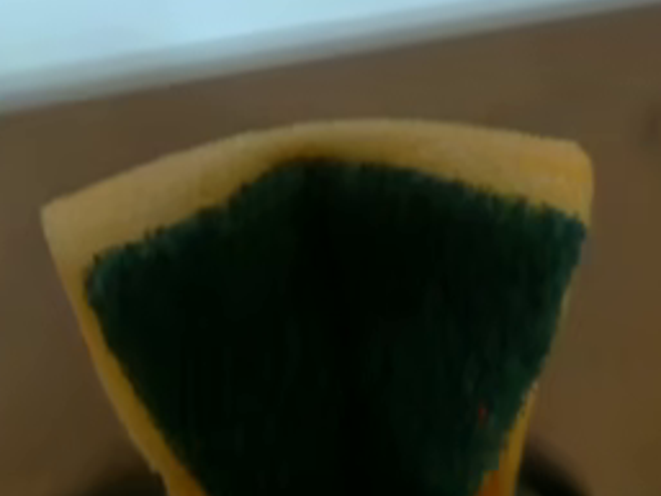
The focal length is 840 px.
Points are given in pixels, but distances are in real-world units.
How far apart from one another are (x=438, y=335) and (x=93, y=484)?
0.898ft

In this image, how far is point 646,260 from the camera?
36.9 cm

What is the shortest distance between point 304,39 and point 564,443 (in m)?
0.249

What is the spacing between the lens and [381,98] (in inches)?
16.73

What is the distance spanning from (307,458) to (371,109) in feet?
1.156

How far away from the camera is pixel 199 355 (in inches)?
3.21

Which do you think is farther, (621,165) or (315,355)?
(621,165)

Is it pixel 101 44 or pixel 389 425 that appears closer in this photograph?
pixel 389 425

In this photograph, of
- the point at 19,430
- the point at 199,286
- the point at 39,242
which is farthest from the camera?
the point at 39,242

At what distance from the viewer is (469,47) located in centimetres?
44.4

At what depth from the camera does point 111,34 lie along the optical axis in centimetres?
42.7

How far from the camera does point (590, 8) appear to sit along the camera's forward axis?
45.7 cm

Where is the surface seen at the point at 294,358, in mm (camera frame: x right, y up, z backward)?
(-3, -11, -82)

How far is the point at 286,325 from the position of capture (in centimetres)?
8.2

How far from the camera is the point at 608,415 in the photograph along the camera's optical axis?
331 millimetres

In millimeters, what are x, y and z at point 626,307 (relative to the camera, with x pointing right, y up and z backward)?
(127, -25, -357)

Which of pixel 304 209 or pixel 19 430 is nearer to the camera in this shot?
pixel 304 209

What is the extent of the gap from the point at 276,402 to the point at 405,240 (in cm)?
2.0

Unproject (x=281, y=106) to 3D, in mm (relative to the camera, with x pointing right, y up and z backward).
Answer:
(-25, 72, -425)

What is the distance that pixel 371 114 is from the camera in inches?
16.52

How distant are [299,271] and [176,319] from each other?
13 mm

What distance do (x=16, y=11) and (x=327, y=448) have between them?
0.381m

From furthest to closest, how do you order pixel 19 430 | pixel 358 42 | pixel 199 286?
pixel 358 42
pixel 19 430
pixel 199 286
